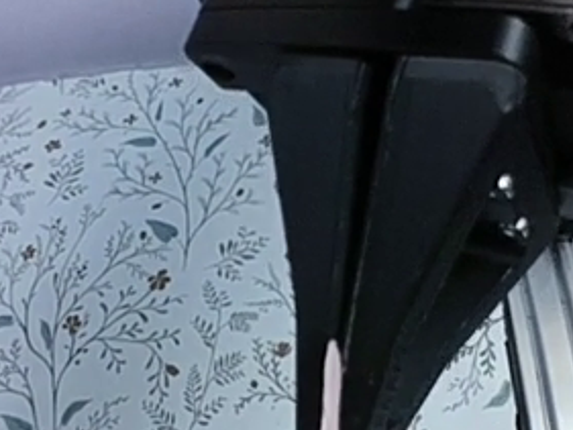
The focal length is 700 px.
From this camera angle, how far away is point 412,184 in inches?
4.33

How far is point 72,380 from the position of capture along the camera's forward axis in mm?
481

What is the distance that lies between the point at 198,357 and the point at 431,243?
0.395m

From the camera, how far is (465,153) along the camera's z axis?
10.6 cm

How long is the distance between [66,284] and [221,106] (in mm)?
223

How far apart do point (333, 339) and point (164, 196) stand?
1.578ft

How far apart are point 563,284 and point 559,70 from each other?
1.333 ft

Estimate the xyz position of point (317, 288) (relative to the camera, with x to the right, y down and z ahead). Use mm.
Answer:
(5, 13, 120)

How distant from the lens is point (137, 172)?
607 millimetres

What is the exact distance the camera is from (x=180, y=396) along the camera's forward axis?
1.523 feet

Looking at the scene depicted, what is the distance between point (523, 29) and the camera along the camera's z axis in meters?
0.107

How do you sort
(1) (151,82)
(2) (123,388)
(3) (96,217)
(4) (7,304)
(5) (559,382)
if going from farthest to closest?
1. (1) (151,82)
2. (3) (96,217)
3. (4) (7,304)
4. (2) (123,388)
5. (5) (559,382)

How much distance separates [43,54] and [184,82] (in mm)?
208

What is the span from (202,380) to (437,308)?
356 millimetres

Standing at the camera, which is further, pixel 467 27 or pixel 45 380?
pixel 45 380

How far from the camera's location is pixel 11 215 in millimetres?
593

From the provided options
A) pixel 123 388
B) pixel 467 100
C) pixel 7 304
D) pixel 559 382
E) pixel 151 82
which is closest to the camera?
pixel 467 100

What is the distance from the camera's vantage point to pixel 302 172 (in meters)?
0.122

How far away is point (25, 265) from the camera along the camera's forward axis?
55.3cm

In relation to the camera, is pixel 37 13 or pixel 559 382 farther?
pixel 37 13

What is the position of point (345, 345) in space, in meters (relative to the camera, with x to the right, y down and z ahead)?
(0.010, 0.022, 0.117)

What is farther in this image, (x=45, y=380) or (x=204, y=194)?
(x=204, y=194)

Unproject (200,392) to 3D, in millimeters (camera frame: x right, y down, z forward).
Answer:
(-59, 121, 465)
